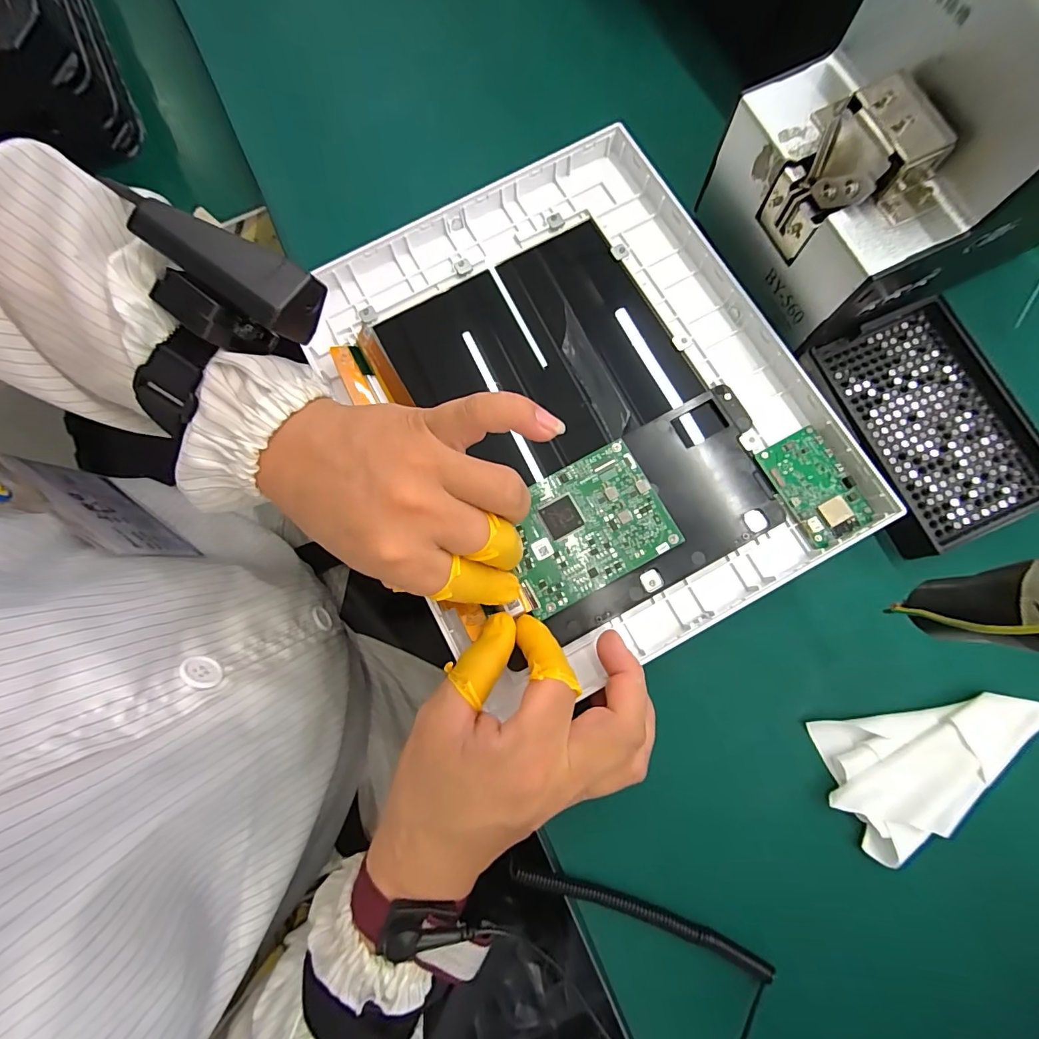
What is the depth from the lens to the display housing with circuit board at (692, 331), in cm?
28.0
